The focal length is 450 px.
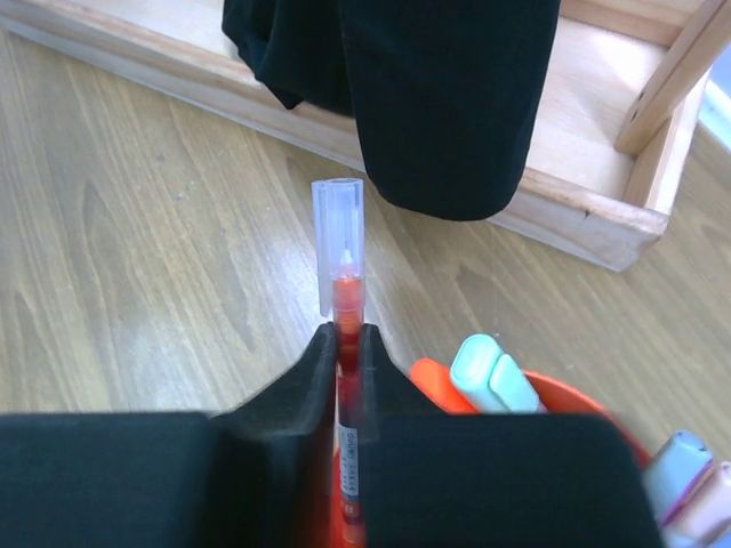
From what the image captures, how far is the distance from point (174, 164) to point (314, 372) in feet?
1.00

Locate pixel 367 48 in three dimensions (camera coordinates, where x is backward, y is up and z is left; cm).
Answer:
(-15.2, 7.8, 0.0)

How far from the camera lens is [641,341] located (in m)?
0.29

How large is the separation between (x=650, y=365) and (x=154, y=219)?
1.167 feet

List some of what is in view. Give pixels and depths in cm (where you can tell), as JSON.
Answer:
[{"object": "clear cap", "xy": [344, 280]}, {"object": "pale green highlighter", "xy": [491, 372], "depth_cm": 15.9}]

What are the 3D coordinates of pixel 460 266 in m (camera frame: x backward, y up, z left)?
(-0.311, 0.007, -0.064)

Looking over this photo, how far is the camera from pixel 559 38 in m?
0.39

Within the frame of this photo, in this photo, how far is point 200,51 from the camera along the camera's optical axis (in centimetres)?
32.4

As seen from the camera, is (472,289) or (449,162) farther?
(472,289)

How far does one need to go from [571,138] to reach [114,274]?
0.35 meters

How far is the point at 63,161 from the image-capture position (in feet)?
1.16

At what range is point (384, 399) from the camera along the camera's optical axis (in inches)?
3.36

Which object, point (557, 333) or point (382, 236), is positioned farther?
point (382, 236)

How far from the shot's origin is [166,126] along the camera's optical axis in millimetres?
365

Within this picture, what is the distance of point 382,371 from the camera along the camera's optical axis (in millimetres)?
101

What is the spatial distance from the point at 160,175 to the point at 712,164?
0.42 m

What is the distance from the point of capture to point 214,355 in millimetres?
291

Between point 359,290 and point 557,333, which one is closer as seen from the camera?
point 359,290
